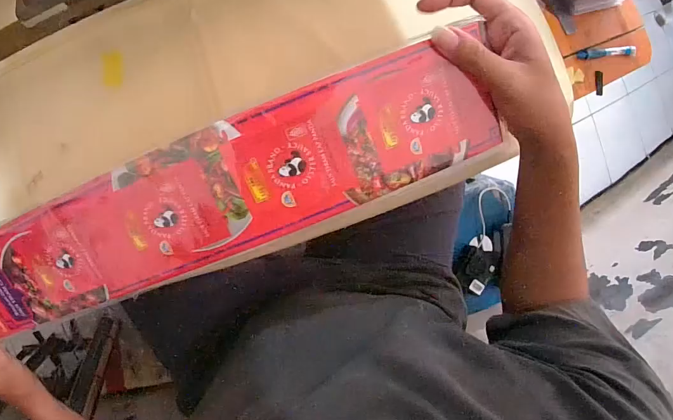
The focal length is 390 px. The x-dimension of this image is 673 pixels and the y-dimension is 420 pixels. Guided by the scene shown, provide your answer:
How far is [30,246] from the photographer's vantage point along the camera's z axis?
0.259 metres

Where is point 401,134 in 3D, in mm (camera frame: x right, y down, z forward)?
(49, -56, 289)

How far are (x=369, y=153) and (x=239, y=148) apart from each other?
96 millimetres

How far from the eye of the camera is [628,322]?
573mm

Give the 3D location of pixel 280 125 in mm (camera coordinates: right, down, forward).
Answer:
(-40, -60, 271)

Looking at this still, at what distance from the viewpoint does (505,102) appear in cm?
26.5

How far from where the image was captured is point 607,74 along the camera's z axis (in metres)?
0.386

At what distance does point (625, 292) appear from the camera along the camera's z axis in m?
0.658

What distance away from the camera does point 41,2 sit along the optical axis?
198mm

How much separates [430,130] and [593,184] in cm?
145.0

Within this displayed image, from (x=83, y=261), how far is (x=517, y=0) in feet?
1.674

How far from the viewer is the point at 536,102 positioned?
10.18 inches

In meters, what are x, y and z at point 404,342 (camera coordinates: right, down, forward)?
(0.063, 0.119, 0.332)

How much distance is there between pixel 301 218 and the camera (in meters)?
0.306

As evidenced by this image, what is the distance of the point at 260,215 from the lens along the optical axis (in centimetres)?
29.7

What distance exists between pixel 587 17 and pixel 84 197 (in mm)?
592
